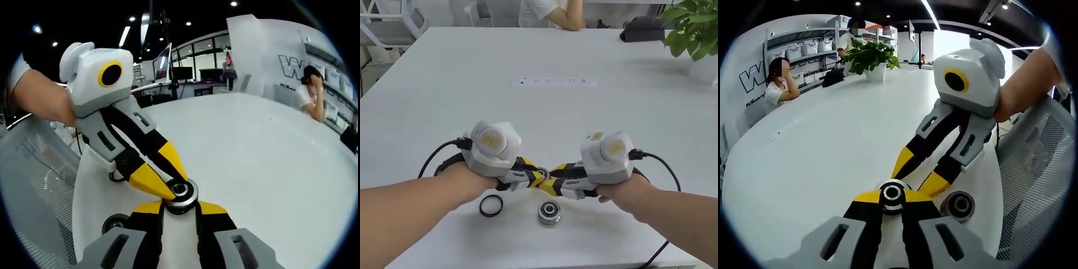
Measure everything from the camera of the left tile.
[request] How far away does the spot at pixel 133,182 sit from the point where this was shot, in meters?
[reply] 0.097
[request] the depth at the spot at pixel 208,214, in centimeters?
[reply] 8.0
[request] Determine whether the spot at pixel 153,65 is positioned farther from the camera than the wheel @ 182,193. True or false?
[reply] True.
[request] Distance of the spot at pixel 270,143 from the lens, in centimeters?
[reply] 21.7
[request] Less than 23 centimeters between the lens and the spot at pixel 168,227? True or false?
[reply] True.
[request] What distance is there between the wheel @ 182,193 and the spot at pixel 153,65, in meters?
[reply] 5.229
